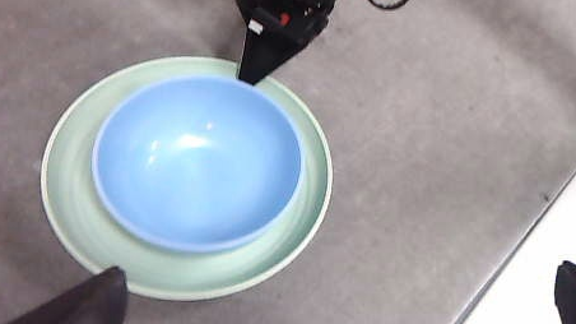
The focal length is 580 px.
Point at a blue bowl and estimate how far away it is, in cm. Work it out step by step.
Position in the image: (196, 165)
Endpoints: (92, 163), (301, 163)
Apparent size = 301 − 92 = 209 px
Real size ≈ 14.0 cm
Depth = focal length × real size ÷ apparent size = 580 × 14.0 ÷ 209 = 38.9 cm
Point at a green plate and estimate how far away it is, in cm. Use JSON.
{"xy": [165, 274], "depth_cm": 36.9}
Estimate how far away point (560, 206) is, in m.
0.497
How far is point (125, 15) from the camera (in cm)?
51.1
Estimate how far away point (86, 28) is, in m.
0.494
